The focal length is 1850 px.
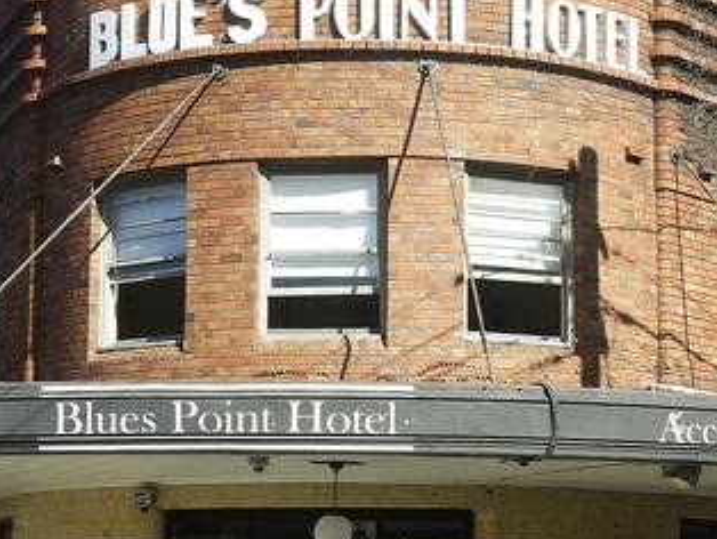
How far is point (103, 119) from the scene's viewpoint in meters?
16.6

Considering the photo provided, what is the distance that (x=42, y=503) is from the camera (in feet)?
55.4

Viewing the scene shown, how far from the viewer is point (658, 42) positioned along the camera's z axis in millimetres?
17140

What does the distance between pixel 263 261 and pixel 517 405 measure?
350 centimetres

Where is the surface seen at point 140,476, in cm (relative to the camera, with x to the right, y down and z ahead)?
(-182, 172, 1530)

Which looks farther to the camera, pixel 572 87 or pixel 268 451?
pixel 572 87

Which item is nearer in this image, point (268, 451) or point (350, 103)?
point (268, 451)

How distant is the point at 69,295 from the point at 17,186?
1724 millimetres

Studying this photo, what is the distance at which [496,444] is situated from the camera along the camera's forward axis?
42.5 feet

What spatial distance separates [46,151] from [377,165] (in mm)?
3460

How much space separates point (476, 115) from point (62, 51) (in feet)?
13.3

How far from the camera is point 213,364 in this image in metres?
15.6

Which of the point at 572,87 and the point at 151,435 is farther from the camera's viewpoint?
the point at 572,87

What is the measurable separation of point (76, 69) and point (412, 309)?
4.04 meters

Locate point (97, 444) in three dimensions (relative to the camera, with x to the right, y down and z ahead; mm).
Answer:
(-1843, 1231, 12949)

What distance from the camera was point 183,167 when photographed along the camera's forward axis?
1609 cm

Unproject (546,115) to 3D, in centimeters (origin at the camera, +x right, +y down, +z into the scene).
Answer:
(163, -133, 1614)

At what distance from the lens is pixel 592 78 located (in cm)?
1649

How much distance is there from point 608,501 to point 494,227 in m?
2.67

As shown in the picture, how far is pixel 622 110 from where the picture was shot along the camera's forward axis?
1671 centimetres

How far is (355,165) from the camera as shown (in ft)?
52.1
